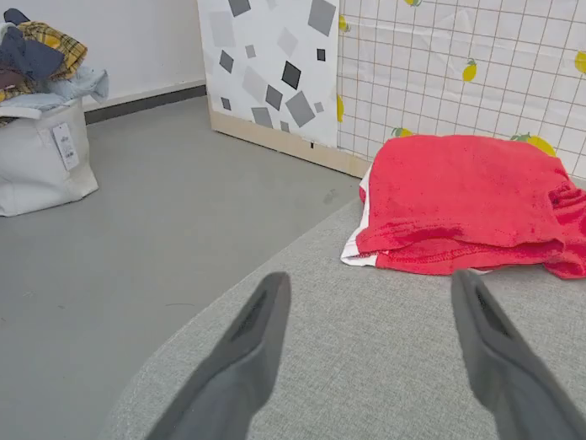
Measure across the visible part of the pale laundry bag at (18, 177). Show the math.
Actual span ≈ 21.9 cm
Endpoints: (4, 125), (28, 212)
Apparent span = sqrt((28 - 4)^2 + (212 - 125)^2) = 90 px
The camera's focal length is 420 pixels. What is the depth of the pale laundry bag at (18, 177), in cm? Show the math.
Distance = focal length * actual span / apparent span = 420 * 21.9 / 90 = 102.2 cm
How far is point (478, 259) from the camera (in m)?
0.300
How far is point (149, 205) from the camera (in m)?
1.089
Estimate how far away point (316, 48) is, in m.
1.088
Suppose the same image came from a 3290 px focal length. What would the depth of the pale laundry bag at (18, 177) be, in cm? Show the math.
Distance = focal length * actual span / apparent span = 3290 * 21.9 / 90 = 800.6 cm
